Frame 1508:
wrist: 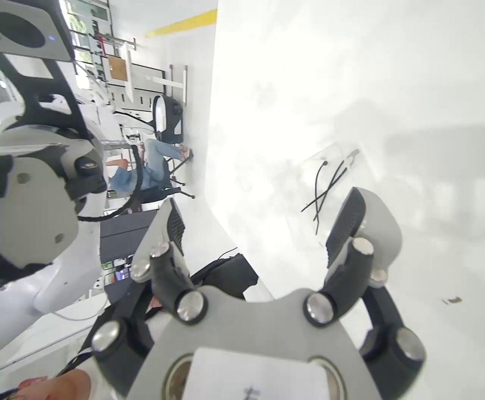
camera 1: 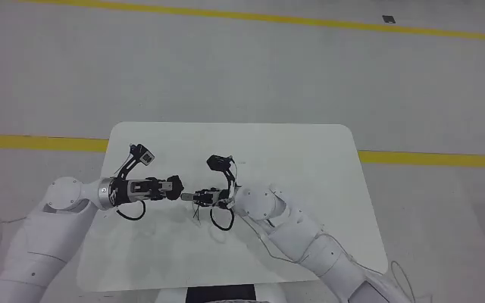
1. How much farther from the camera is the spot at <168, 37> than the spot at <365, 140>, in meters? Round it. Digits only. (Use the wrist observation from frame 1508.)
2.36
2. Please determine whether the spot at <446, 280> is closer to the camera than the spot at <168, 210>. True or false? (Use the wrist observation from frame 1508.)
false
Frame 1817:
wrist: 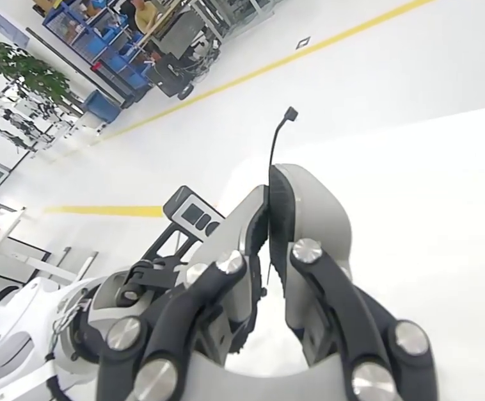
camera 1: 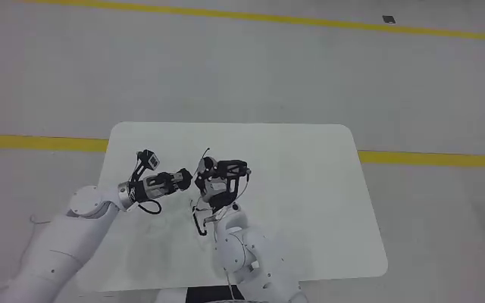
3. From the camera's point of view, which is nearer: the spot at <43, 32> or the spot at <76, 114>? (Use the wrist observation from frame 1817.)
spot at <43, 32>
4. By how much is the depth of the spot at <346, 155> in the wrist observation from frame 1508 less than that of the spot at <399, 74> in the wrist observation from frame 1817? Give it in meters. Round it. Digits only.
1.24
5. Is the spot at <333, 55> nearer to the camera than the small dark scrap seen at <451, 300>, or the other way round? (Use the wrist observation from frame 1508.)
small dark scrap seen at <451, 300>
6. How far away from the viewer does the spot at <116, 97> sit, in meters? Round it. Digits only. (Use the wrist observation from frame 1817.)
5.07
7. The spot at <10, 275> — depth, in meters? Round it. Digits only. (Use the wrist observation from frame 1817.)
2.90
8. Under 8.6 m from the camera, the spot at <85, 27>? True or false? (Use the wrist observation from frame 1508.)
true
